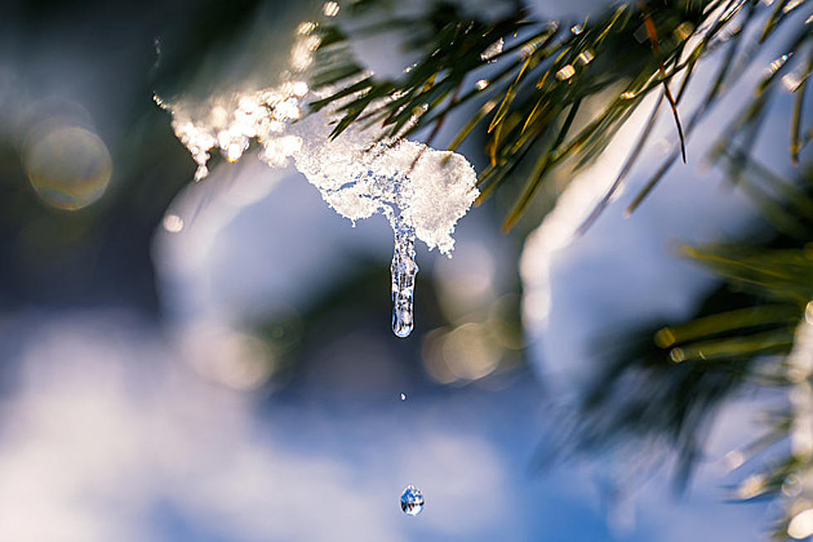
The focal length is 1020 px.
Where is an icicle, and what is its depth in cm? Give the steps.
Position in the image: (403, 279)
Edges: (401, 336), (404, 224)
Apparent size = √((404 − 401)² + (336 − 224)²) = 112 px
Actual size ≈ 2.1 cm
Distance = focal length × actual size ÷ apparent size = 1020 × 2.1 ÷ 112 = 19.1 cm
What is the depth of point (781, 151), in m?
0.238
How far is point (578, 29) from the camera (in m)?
0.154
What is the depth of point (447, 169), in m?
0.162
